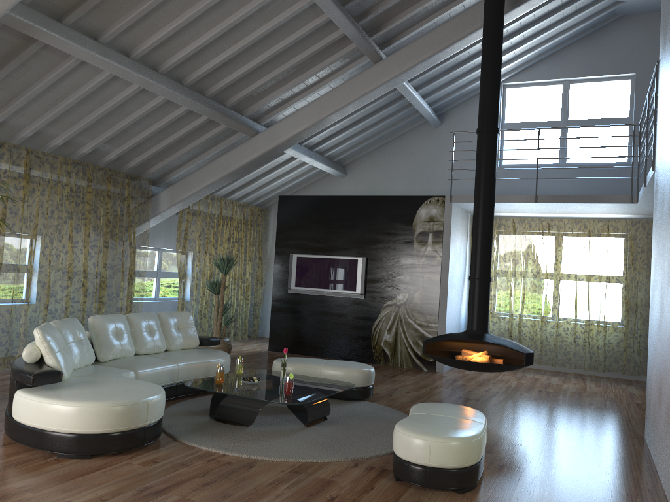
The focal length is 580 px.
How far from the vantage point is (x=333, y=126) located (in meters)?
9.30

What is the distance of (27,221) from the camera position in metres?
10.2

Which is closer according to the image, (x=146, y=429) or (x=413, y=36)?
(x=146, y=429)

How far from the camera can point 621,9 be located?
9.14 meters

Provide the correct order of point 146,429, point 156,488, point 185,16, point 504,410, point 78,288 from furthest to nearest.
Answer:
point 78,288 → point 504,410 → point 185,16 → point 146,429 → point 156,488

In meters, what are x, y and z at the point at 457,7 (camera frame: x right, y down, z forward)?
(1.54, -3.08, 7.33)

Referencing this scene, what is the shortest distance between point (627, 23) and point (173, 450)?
932cm

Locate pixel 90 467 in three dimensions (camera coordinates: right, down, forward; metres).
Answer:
(-1.54, 1.37, 3.65)

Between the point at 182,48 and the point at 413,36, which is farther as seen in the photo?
the point at 413,36

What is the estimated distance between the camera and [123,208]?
42.7 feet

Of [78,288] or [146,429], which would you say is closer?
[146,429]

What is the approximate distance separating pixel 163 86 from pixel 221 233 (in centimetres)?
1094

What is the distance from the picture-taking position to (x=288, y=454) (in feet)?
13.5

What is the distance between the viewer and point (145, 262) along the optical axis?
13418mm

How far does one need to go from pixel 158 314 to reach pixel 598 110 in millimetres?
7639

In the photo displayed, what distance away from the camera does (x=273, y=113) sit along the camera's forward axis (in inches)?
325

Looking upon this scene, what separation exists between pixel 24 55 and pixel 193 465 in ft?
13.5

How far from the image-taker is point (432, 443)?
358 centimetres

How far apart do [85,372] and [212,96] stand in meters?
3.97

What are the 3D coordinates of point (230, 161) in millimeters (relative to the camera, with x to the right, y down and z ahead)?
(-1489, -1283, 8278)

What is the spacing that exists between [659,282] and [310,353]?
5692mm

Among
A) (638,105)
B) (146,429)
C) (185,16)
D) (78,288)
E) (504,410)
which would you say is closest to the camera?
(146,429)

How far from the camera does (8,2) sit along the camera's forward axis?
13.7 ft
